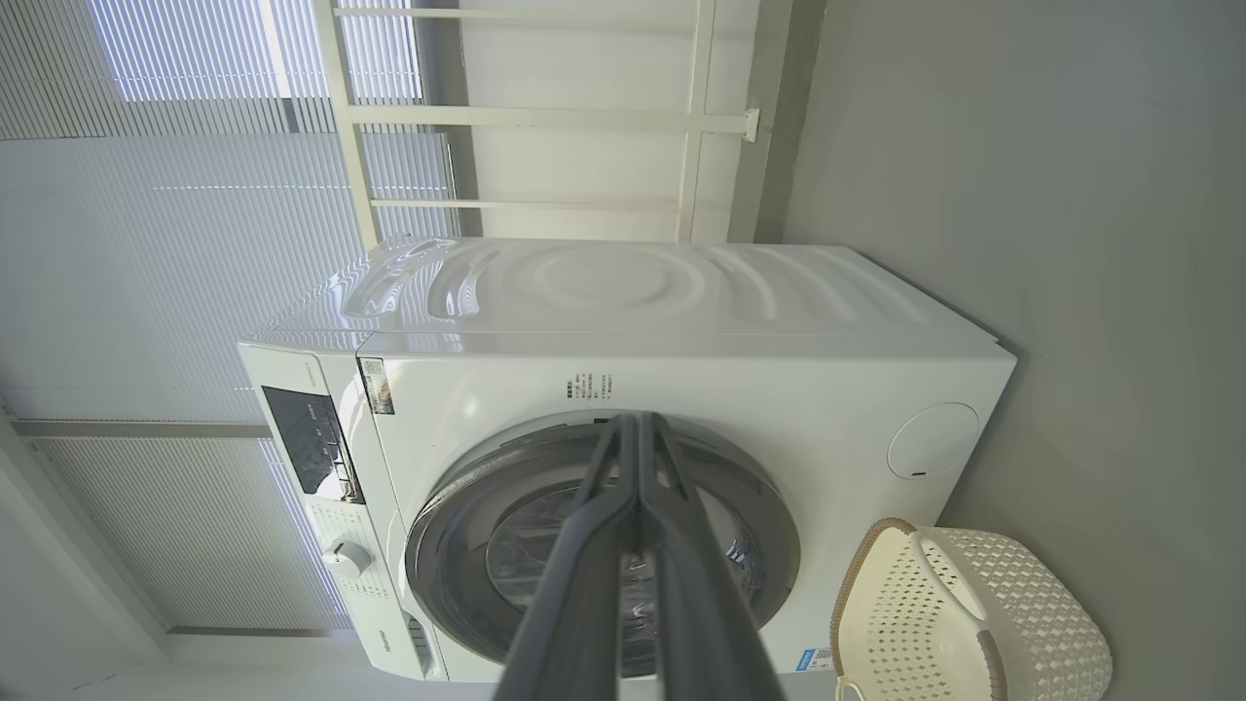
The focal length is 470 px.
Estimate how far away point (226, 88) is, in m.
1.082
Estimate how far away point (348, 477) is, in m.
0.519
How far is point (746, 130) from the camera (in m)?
1.041
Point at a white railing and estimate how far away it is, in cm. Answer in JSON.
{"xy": [694, 123], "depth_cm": 103.8}
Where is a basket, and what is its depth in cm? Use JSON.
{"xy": [1023, 653], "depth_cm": 36.0}
